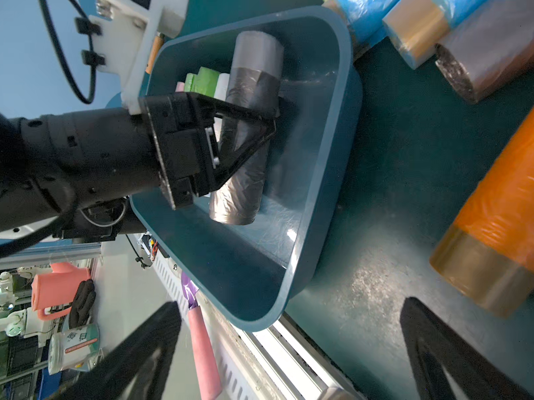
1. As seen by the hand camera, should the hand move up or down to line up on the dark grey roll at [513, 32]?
up
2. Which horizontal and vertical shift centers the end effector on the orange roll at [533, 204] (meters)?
0.121 m to the right, 0.032 m up
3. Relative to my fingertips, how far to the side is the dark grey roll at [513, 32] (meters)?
0.123 m to the right
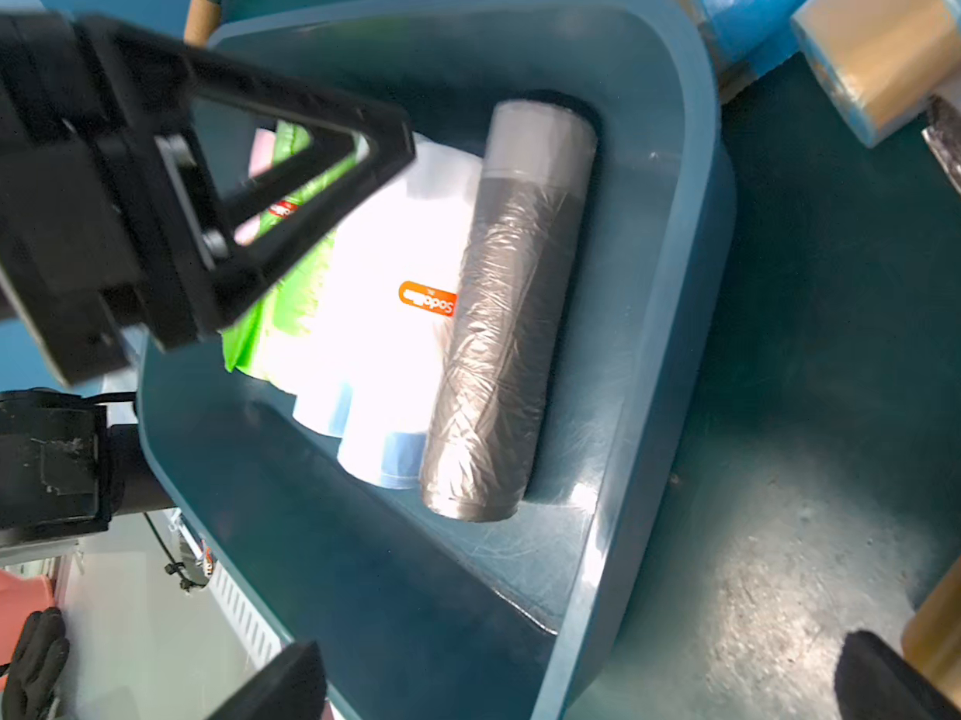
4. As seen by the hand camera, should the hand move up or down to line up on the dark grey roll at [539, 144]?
up
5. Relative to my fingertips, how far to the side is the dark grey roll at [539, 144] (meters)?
0.012 m to the left
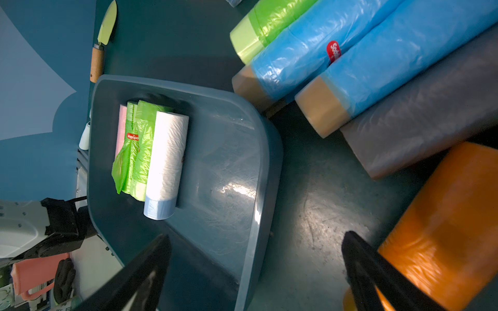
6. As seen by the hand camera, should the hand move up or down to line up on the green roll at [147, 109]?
up
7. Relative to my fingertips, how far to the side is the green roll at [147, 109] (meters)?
0.156 m to the left
